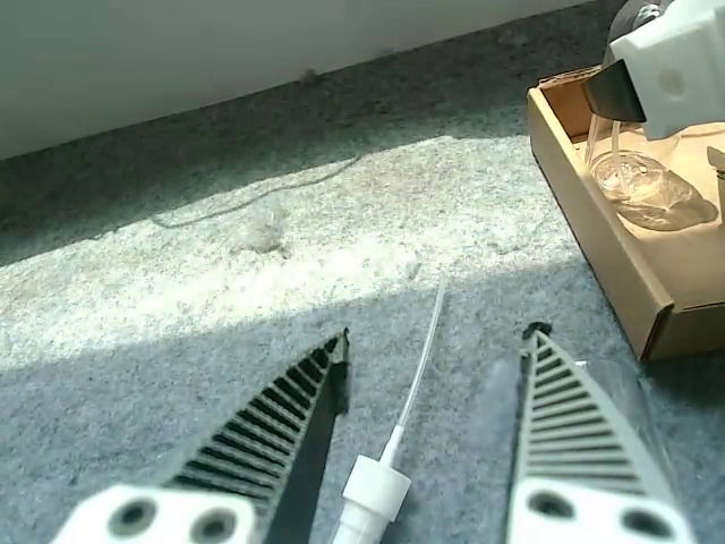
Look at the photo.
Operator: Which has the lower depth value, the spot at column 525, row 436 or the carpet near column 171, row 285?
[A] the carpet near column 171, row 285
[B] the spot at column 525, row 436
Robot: B
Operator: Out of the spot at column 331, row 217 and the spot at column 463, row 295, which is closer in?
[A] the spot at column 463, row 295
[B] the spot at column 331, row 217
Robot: A
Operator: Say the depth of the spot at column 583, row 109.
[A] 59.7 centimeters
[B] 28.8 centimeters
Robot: B
